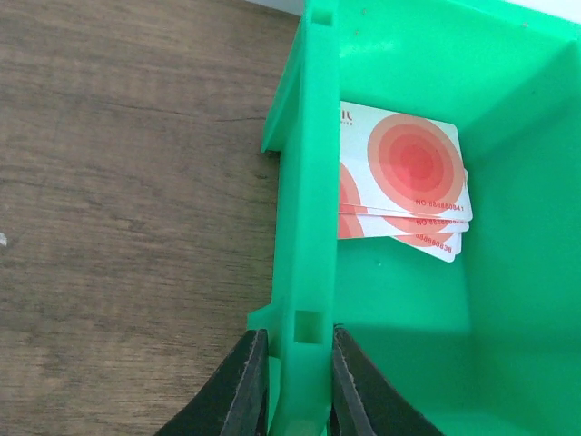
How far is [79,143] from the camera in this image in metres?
0.153

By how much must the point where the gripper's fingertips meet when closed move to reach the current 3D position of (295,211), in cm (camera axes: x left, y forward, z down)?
(0.0, -0.5, -3.7)

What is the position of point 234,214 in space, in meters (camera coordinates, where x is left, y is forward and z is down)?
(0.027, 0.162, -0.003)

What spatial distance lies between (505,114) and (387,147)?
57 millimetres

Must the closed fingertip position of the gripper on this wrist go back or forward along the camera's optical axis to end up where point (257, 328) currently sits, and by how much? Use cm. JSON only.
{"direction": "forward", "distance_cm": 3.4}

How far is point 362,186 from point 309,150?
75 millimetres

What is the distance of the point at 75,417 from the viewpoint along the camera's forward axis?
124 mm

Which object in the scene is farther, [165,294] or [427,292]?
[427,292]

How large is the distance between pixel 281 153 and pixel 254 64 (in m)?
0.057

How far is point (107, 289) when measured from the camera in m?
0.139

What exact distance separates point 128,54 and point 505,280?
0.208 meters

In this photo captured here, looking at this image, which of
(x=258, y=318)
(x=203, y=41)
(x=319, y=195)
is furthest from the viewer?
(x=203, y=41)

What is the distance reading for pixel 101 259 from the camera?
14.2 cm

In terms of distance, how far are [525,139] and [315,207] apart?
126 millimetres

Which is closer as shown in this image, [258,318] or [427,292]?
[258,318]

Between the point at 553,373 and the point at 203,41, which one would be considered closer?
the point at 553,373

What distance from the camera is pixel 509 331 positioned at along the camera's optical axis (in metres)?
0.155

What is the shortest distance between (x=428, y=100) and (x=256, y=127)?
0.279ft

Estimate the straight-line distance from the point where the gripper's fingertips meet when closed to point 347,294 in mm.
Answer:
73

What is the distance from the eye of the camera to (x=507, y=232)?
0.163 metres

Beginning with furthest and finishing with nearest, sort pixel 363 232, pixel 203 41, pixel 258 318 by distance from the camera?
pixel 203 41
pixel 363 232
pixel 258 318

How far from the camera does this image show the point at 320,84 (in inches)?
3.89

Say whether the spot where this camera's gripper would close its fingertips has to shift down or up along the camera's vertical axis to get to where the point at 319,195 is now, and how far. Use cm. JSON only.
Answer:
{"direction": "up", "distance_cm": 4.1}

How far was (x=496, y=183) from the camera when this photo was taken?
173mm

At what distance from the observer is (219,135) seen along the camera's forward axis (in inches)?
6.77

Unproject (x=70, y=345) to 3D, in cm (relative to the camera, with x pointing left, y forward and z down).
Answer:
(8.3, 13.0, 4.6)

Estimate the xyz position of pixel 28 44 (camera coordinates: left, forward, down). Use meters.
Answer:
(0.121, 0.161, -0.080)
